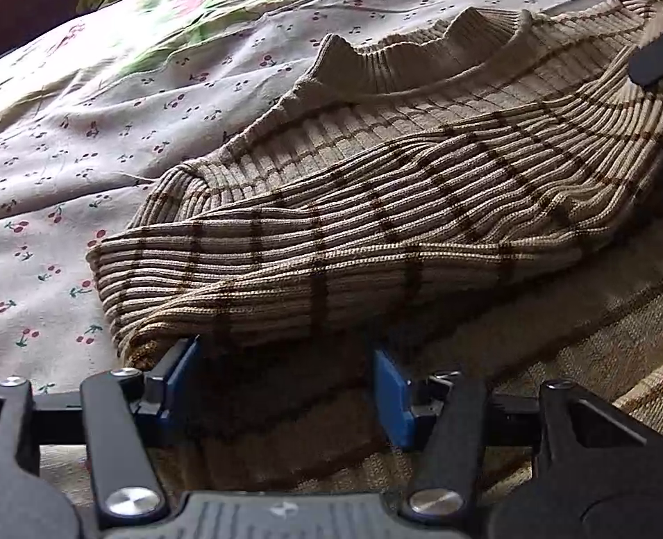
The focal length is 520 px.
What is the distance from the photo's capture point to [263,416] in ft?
0.52

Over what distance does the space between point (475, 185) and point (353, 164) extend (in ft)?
0.19

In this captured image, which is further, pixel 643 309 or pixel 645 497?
pixel 643 309

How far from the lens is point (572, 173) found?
18.4cm

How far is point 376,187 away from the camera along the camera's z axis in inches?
8.32

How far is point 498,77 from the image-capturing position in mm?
281

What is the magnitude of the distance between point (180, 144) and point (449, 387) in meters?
0.27

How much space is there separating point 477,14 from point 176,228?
0.24 metres

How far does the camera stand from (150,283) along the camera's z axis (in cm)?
18.5

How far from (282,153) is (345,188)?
0.07m

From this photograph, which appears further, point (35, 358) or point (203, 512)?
point (35, 358)

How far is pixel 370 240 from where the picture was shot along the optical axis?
0.19m

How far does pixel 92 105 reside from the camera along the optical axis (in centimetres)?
41.8

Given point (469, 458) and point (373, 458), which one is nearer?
point (469, 458)

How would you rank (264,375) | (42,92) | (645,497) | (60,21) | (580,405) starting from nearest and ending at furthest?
(645,497) → (580,405) → (264,375) → (42,92) → (60,21)

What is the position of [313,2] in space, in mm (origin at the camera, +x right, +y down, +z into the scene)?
(-13, -251, 442)

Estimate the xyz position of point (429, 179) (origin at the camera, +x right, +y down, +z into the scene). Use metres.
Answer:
(0.040, -0.036, 0.204)

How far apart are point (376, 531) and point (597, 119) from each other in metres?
0.21

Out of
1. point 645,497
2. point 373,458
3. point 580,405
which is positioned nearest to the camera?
point 645,497

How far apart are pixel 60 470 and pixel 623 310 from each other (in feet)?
0.66

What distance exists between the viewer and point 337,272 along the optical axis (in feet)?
0.49

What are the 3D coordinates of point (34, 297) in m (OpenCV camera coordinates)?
(-0.155, 0.017, 0.239)

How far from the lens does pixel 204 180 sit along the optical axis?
26.9cm
